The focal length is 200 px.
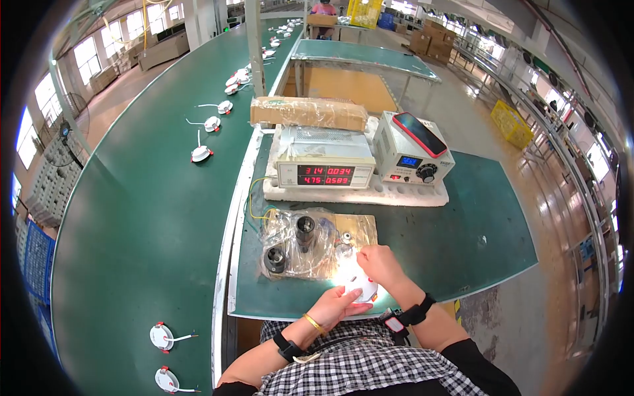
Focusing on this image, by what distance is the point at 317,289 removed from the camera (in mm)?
430

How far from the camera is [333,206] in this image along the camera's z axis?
547 mm

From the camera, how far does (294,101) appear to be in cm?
47.0

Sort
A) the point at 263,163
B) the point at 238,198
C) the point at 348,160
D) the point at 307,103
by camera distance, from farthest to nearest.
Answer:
1. the point at 263,163
2. the point at 238,198
3. the point at 307,103
4. the point at 348,160

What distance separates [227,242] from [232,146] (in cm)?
37.3

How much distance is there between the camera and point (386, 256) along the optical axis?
1.205 ft

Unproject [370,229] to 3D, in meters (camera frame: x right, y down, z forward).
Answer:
(0.118, 0.077, 0.500)

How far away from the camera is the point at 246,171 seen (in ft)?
1.92

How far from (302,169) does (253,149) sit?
30.4 cm

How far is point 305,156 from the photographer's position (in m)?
0.41

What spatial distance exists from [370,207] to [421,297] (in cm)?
30.3

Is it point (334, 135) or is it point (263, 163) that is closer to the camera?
point (334, 135)

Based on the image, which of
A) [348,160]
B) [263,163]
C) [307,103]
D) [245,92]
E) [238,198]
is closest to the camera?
[348,160]

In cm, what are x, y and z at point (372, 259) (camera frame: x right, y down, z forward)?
(9.3, 11.7, 37.1)

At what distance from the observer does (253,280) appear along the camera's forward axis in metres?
0.42

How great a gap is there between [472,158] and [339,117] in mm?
696

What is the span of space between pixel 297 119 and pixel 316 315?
1.435 feet

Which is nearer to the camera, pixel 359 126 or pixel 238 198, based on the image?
pixel 359 126

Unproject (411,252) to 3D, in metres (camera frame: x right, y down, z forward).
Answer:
(0.230, 0.140, 0.484)

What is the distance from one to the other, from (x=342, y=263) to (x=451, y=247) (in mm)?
338

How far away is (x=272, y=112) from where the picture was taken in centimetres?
46.6

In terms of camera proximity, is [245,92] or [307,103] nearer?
[307,103]

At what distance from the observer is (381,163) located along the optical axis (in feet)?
1.85
